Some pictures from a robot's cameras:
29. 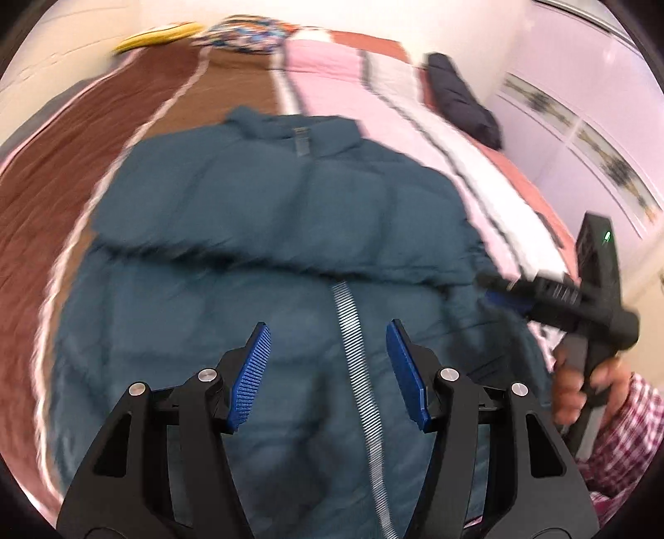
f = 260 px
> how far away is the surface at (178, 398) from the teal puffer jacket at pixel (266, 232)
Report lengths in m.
0.175 metres.
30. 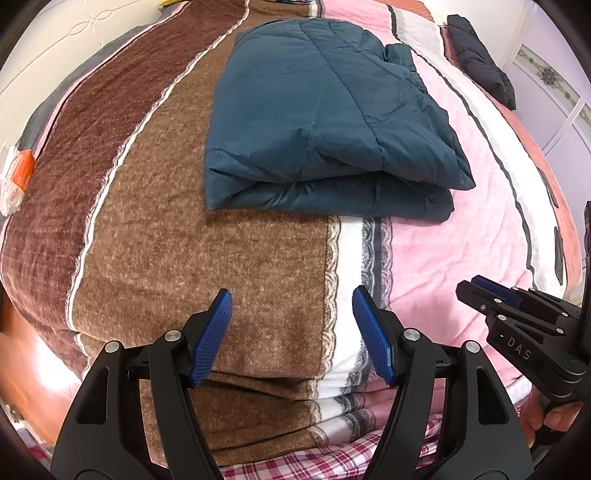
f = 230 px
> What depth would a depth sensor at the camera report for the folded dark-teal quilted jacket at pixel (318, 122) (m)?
0.152 metres.
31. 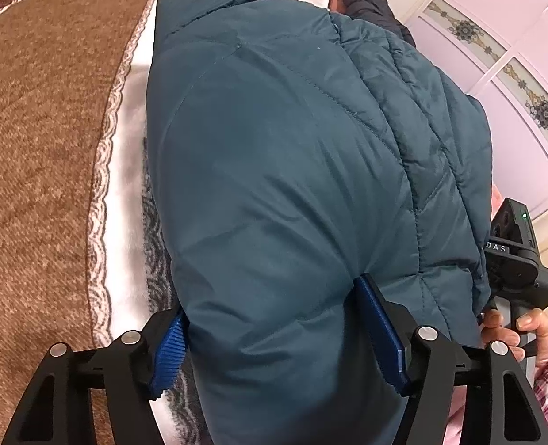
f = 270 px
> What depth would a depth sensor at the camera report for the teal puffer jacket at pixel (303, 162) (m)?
0.101 metres.
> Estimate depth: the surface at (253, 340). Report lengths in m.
0.087 metres.
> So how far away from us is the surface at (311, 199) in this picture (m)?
0.100 metres.
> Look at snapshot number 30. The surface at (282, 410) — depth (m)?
0.186 metres.
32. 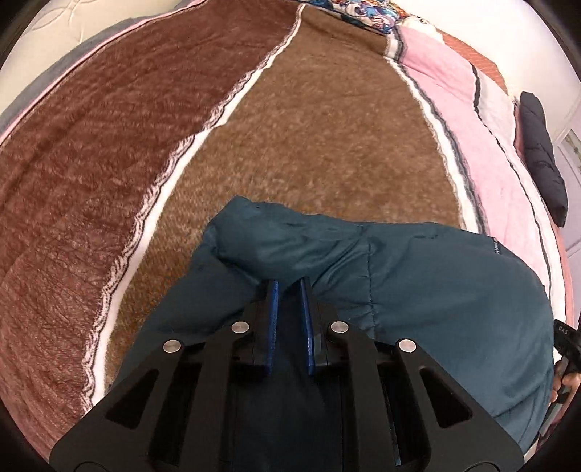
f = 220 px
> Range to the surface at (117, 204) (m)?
0.128 metres.
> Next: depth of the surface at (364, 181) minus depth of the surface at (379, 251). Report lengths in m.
0.042 metres.
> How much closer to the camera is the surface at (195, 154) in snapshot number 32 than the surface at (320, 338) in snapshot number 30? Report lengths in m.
0.038 metres.
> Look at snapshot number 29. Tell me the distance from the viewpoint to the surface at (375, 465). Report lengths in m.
0.144 metres.
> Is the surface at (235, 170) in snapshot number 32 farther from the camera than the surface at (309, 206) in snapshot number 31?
Yes.
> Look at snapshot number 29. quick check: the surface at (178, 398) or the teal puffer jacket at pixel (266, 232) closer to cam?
The surface at (178, 398).
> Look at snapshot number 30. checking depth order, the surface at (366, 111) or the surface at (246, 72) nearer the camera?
The surface at (366, 111).
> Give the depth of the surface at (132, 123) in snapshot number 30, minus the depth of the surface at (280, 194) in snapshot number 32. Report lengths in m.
0.108 metres.
